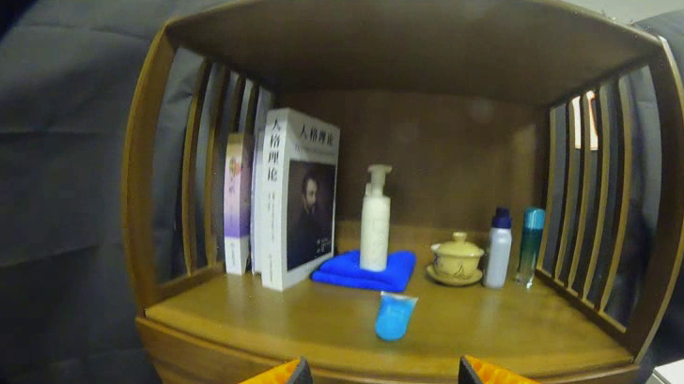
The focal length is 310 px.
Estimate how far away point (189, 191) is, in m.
0.326
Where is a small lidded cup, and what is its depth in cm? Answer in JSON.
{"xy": [458, 259], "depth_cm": 42.0}
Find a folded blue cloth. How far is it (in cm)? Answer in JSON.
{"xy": [342, 270], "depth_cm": 42.5}
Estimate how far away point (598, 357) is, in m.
0.216
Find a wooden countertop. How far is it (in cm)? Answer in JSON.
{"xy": [516, 333], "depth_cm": 28.5}
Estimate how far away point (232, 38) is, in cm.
26.7
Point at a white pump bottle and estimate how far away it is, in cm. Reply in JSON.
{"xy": [375, 221], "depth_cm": 44.4}
